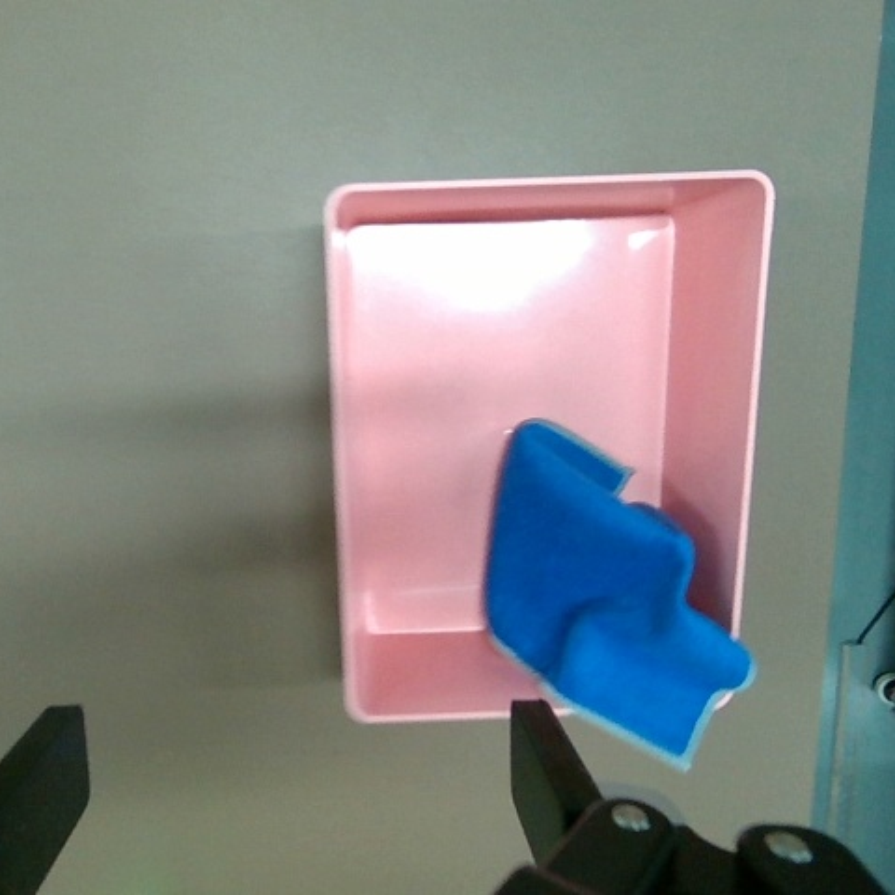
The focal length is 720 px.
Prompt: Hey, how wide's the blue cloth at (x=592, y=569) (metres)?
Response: 0.183 m.

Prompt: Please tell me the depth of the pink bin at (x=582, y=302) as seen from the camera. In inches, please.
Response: 19.4 in.

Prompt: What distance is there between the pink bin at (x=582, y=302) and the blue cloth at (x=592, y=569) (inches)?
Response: 7.1 in.

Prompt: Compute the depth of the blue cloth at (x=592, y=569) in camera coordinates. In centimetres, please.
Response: 47.4 cm.

